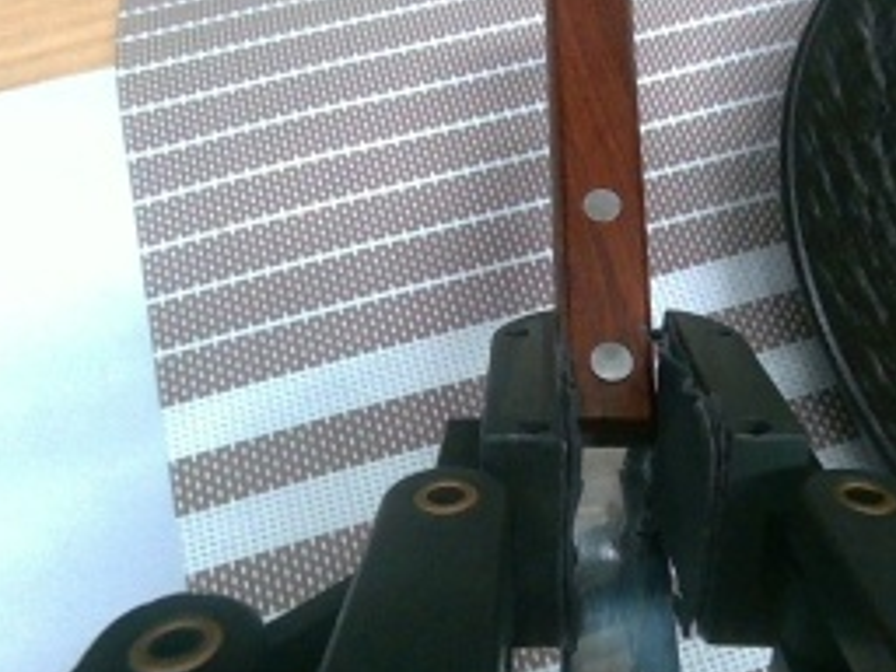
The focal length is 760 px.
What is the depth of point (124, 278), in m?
0.16
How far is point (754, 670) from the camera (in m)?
0.13
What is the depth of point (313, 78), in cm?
18.3
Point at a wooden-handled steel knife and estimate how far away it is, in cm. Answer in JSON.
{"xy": [596, 180], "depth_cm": 10.5}
